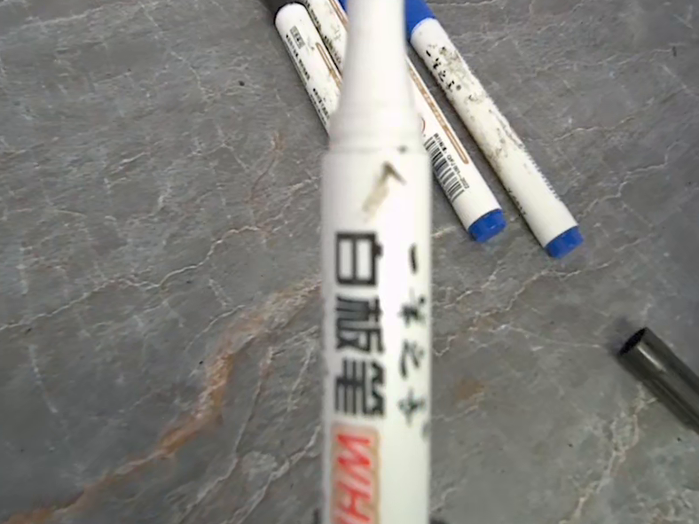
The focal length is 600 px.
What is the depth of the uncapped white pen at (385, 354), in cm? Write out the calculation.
Actual size ≈ 1.2 cm
Opposite edges: (322, 354), (431, 355)
Apparent size = √((431 − 322)² + (355 − 354)²) = 109 px
Distance = focal length × actual size / apparent size = 600 × 1.2 / 109 = 6.6 cm
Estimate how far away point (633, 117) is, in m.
0.26
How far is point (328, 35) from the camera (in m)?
0.24
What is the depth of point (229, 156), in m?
0.22
